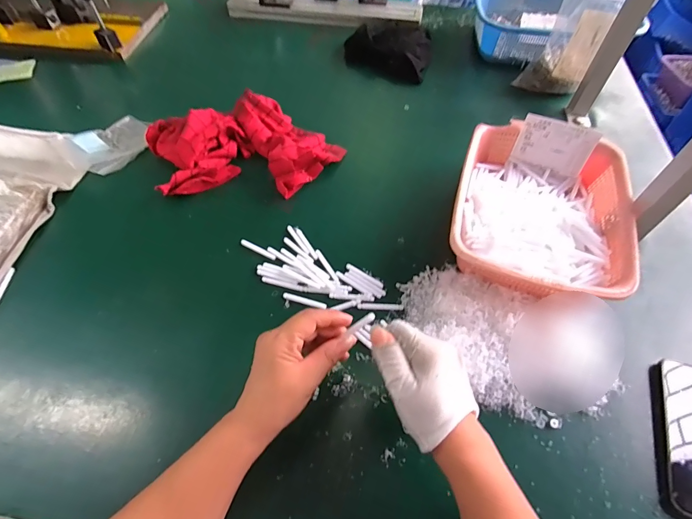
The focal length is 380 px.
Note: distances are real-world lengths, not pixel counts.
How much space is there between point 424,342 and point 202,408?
26.5 cm

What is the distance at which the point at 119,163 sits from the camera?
2.109ft

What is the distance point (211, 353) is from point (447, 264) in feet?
1.073

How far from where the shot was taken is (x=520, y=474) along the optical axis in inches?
15.09

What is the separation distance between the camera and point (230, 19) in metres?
0.984

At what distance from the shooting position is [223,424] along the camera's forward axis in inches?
13.43

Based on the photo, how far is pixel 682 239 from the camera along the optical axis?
0.544 metres

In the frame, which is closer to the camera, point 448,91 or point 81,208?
point 81,208

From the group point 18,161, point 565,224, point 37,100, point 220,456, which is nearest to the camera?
point 220,456

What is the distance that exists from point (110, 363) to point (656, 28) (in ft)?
7.418

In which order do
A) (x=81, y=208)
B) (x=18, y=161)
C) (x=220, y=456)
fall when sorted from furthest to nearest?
(x=18, y=161) → (x=81, y=208) → (x=220, y=456)

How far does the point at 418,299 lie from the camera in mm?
486

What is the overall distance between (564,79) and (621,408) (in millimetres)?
600

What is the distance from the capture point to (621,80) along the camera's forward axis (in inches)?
30.84

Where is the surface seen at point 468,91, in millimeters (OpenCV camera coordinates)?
(253, -349, 778)

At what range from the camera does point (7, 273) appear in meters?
0.509

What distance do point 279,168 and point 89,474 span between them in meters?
0.449

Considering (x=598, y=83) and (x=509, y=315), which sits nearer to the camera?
(x=509, y=315)

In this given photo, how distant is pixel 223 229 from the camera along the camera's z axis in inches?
22.20

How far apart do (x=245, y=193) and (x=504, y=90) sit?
57.4 centimetres

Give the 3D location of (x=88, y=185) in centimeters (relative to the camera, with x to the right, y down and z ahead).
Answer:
(-42.2, -12.2, 61.7)

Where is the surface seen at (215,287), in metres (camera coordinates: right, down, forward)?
(-0.174, 0.037, 0.499)

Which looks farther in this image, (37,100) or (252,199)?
(37,100)
